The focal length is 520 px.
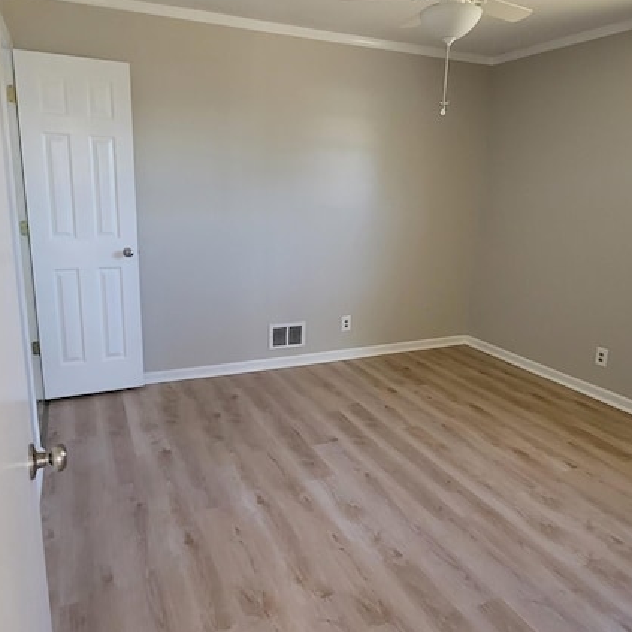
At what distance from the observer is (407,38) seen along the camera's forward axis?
12.6 ft

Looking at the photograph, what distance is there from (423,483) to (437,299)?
2388 millimetres

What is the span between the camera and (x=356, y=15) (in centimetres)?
333

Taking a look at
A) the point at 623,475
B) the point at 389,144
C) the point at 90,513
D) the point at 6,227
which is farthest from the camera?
the point at 389,144

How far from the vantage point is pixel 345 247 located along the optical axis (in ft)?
13.8

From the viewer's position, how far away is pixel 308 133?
3859mm

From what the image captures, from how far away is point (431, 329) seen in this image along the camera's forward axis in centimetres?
474

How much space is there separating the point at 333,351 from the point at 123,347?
1692mm

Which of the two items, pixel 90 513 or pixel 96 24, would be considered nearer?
pixel 90 513

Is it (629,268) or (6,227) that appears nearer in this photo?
(6,227)

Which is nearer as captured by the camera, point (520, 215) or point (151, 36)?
point (151, 36)

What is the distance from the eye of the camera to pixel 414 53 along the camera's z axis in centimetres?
406

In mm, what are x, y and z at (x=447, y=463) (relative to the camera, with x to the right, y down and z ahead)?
(702, 788, 2782)

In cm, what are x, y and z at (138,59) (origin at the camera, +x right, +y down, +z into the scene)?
(-114, -165, 327)

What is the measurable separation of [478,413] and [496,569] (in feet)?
4.84

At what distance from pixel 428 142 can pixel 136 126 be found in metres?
2.34

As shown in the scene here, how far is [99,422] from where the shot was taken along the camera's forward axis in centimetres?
309

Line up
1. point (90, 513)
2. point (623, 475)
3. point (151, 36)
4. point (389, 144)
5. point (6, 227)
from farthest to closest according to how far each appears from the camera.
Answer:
point (389, 144) > point (151, 36) > point (623, 475) > point (90, 513) > point (6, 227)

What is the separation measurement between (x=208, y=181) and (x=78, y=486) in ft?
7.03

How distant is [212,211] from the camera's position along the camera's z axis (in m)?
3.68

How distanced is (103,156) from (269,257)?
1.34 meters

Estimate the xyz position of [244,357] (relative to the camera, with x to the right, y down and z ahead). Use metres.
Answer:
(-0.56, 0.32, 4.02)

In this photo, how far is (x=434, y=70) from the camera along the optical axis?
13.7 ft
